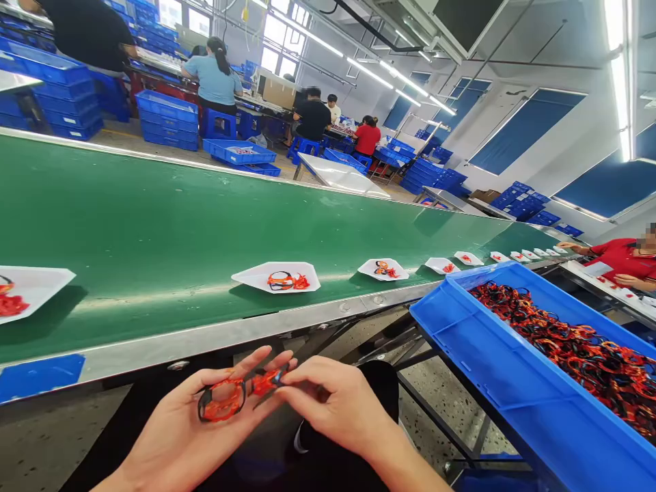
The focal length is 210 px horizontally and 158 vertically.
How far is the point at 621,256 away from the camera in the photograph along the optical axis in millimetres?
1269

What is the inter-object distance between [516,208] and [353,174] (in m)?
4.734

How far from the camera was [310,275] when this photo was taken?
401mm

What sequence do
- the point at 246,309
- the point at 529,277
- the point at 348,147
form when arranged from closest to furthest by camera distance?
the point at 246,309 < the point at 529,277 < the point at 348,147

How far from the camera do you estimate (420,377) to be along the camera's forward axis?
3.333 ft

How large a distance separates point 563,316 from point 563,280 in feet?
4.533

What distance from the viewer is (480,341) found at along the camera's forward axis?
30.8cm

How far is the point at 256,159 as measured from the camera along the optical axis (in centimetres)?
247.0

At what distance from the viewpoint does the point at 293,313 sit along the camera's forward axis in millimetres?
344

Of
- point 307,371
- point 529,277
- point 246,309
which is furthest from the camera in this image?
point 529,277

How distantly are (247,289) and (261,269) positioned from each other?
0.189 feet

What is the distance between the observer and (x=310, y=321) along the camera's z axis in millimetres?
337

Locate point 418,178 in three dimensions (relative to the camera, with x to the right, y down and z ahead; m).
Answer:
(1.894, -1.869, 4.274)

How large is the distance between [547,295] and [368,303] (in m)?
0.514

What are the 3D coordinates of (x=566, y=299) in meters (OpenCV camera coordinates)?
(0.606, 0.182, 0.464)

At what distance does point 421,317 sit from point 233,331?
12.66 inches

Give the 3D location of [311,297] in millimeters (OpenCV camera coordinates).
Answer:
(-27, 121, 384)

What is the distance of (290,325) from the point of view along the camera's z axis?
0.324 m

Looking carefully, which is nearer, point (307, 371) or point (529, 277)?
point (307, 371)

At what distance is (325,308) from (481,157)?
908.8cm

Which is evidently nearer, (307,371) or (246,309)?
(307,371)

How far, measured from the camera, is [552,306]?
48.4 centimetres
